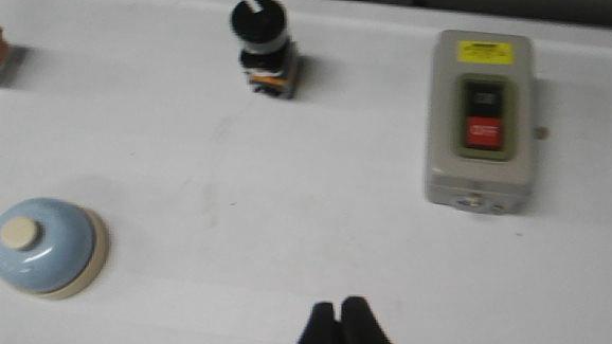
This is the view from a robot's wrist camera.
Before I pick it up, is the grey switch box wider than 29 mm?
Answer: yes
The grey switch box: how long?
Answer: 109 mm
